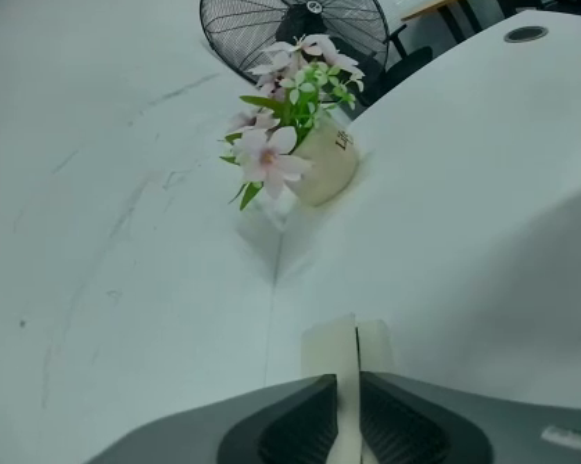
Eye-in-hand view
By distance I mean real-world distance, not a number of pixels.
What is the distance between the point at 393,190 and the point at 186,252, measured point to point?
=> around 24.3 cm
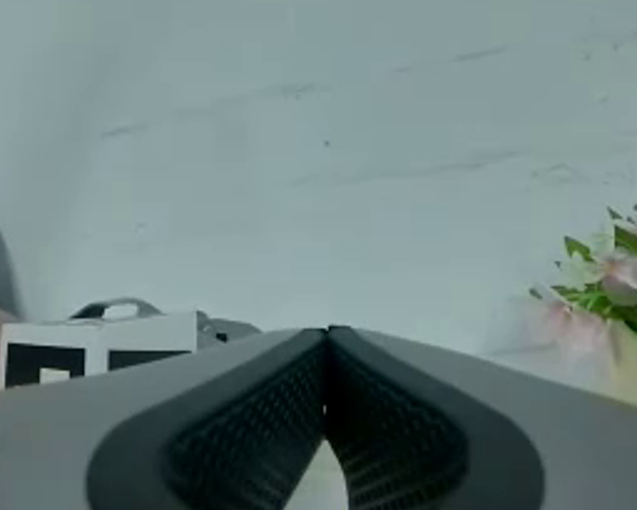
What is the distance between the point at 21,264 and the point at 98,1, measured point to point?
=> around 47.3 cm
